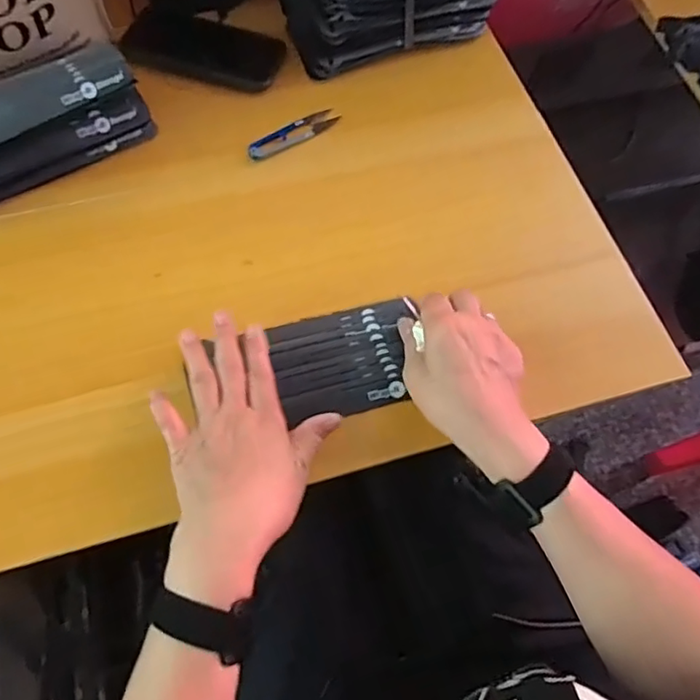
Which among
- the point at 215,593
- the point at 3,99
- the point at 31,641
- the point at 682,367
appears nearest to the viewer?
the point at 215,593

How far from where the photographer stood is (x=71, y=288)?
0.537m

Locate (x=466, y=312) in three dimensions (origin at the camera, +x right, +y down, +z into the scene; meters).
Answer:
(0.085, -0.031, 0.438)

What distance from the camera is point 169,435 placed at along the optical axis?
39.8cm

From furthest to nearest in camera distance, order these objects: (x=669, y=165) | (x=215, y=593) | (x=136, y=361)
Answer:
(x=669, y=165) → (x=136, y=361) → (x=215, y=593)

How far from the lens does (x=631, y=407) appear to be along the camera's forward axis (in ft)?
3.725

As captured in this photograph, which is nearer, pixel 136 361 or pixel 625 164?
pixel 136 361

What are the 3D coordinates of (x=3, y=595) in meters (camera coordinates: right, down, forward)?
(-0.489, 0.339, 0.792)

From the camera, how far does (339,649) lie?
447 mm

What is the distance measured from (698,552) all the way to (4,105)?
112.2 cm

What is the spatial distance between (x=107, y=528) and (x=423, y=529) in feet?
0.927

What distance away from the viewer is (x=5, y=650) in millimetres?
769

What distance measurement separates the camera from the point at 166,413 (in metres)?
0.399

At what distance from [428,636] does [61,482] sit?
1.094 ft

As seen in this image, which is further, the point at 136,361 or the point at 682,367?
the point at 136,361

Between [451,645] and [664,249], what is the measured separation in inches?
38.10

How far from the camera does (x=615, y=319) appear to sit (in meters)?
0.565

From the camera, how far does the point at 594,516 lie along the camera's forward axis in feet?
1.266

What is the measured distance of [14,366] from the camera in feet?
1.599

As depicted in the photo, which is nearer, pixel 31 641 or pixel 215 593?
pixel 215 593

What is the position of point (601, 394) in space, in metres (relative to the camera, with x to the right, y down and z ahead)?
(0.237, 0.039, 0.577)

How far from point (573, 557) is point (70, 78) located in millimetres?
536

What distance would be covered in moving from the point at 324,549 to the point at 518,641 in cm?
15.8
